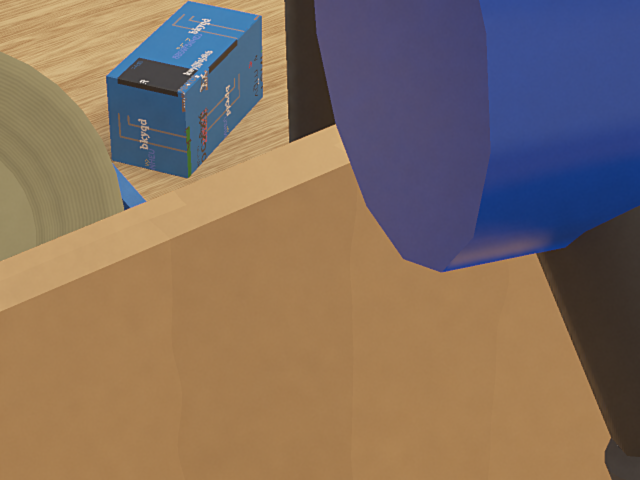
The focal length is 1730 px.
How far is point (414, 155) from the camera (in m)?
0.27
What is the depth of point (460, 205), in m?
0.26
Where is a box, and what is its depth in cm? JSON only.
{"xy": [185, 88], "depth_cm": 125.4}
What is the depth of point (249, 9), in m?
1.52
